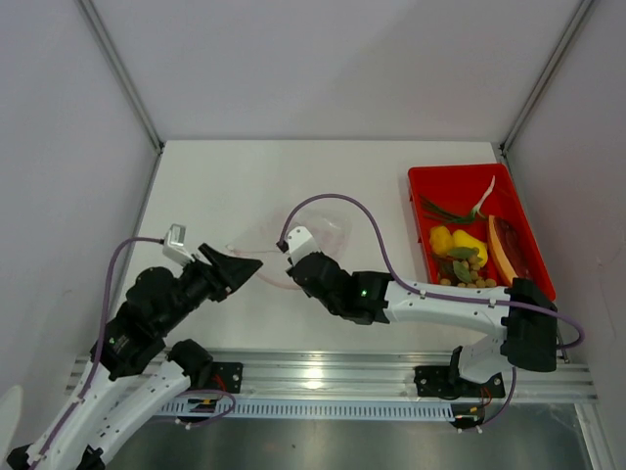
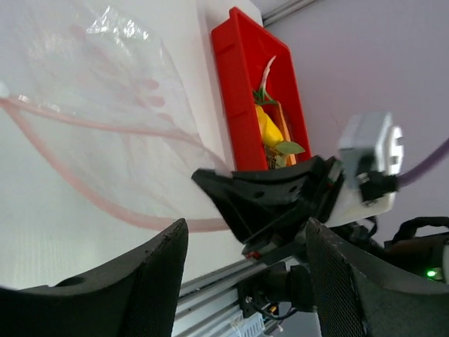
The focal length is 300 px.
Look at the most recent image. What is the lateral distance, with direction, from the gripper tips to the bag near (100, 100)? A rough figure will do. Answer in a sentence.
Seen from the wrist camera, the bag near (100, 100) is offset from the fingertips by 0.19m left.
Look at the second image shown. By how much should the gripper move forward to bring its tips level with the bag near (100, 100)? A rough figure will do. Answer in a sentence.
Looking down the gripper's axis, the fingertips are behind the bag near (100, 100) by 0.25m.
